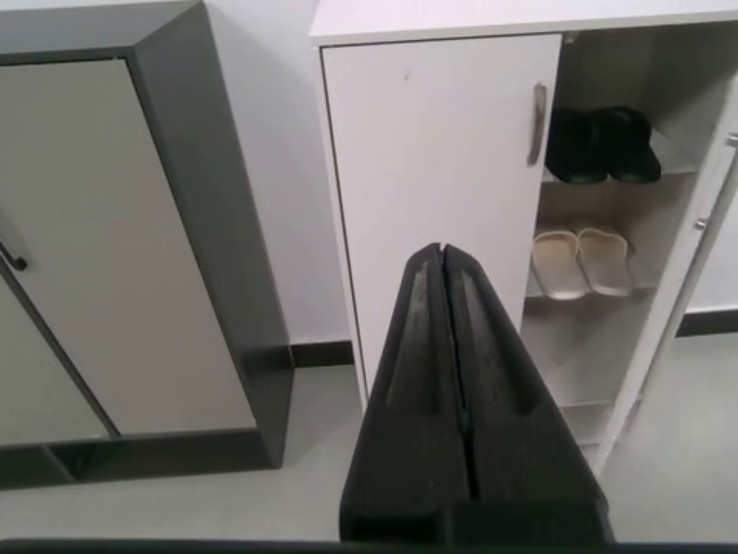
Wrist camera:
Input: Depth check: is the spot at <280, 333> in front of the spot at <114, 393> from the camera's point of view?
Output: no
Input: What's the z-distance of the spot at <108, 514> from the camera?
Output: 42.3 inches
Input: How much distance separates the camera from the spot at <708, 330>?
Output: 50.5 inches
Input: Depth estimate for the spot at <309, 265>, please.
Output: 45.1 inches
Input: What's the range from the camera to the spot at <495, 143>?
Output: 25.2 inches
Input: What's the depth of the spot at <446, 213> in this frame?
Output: 27.7 inches
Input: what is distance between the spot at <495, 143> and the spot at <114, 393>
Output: 30.5 inches
